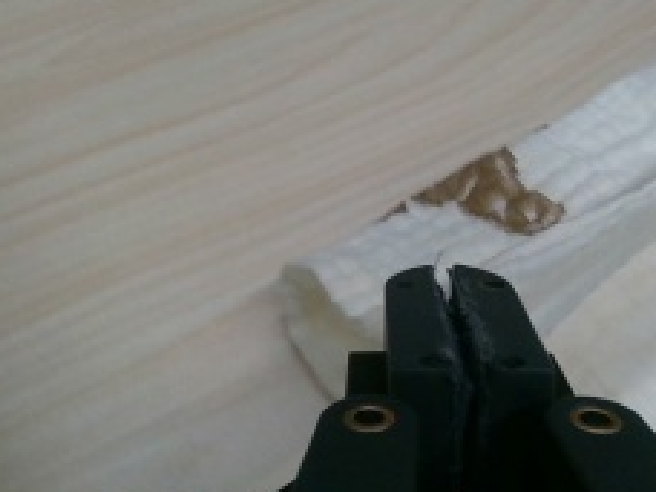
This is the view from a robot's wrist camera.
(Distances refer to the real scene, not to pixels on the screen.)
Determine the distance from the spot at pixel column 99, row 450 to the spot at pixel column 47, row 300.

5cm.

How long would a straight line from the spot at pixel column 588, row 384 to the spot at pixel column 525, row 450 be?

10cm.

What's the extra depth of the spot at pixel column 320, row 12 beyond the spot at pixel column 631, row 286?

8cm.

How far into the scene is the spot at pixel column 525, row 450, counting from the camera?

8cm.

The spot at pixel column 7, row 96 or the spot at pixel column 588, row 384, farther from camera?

The spot at pixel column 7, row 96.

